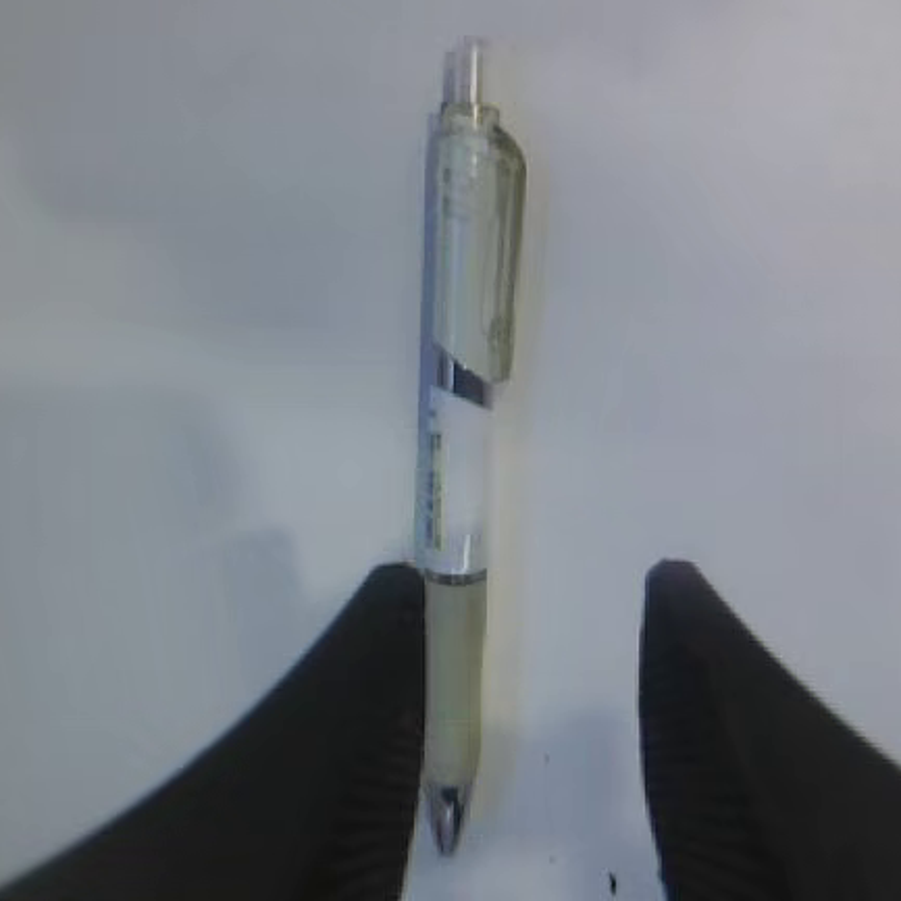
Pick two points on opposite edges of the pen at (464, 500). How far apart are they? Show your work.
True span ≈ 14.9 cm
Opposite edges: (454, 850), (479, 43)
Apparent span = √((479 - 454)² + (850 - 43)²) = 807 px
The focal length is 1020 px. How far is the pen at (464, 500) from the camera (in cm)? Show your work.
Distance from the camera = focal length × true span / apparent span = 1020 × 14.9 / 807 = 18.8 cm
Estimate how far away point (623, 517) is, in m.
0.193
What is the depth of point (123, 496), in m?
0.191
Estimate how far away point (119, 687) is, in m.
0.195
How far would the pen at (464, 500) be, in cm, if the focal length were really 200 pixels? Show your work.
Distance from the camera = focal length × true span / apparent span = 200 × 14.9 / 807 = 3.7 cm
